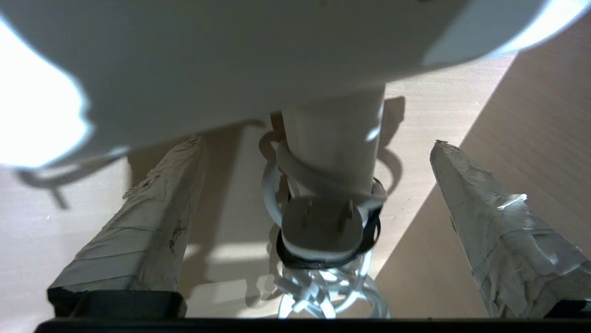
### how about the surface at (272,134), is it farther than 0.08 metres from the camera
Yes

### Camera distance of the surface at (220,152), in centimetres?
Approximately 15.1 centimetres

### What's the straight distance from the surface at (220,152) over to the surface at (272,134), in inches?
Approximately 1.1 inches

